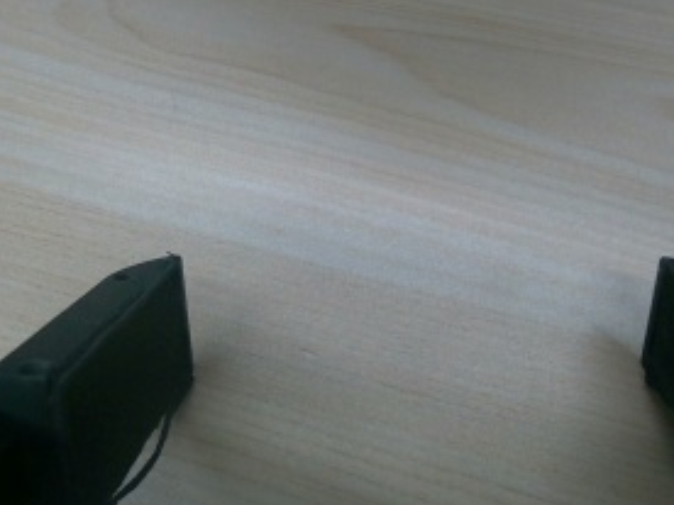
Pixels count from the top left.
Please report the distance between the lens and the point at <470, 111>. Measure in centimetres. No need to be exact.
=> Looks like 13 cm.
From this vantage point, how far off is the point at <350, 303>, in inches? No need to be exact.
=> It's roughly 4 in from the lens.
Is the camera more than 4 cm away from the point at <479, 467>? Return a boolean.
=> True
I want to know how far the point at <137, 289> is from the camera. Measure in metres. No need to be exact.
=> About 0.07 m from the camera.
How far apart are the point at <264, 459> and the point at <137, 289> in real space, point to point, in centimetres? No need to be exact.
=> I'd say 4 cm.
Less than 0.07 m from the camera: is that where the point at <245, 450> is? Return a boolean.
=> False
